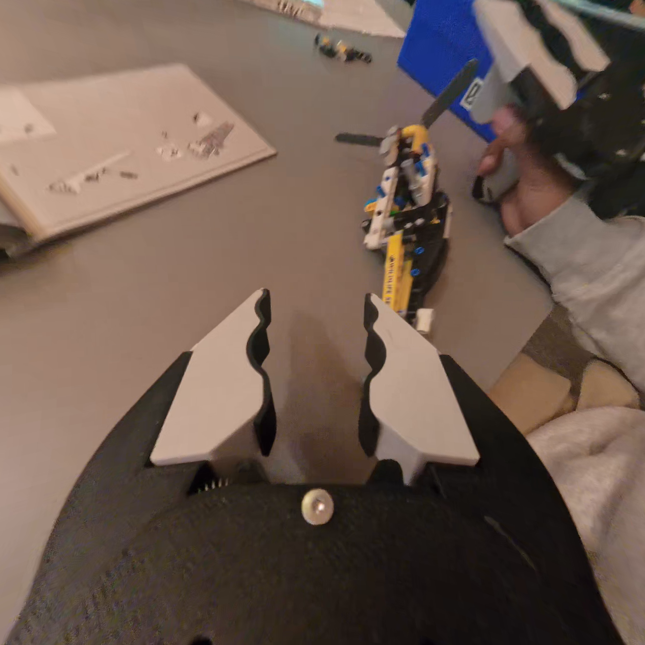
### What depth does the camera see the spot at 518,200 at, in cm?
25.1 cm

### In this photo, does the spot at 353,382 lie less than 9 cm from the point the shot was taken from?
no

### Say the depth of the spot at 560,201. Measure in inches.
9.1 in

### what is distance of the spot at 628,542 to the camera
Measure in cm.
11.6 cm

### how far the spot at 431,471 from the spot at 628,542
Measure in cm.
13.3 cm

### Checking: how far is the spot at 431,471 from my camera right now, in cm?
6.2 cm

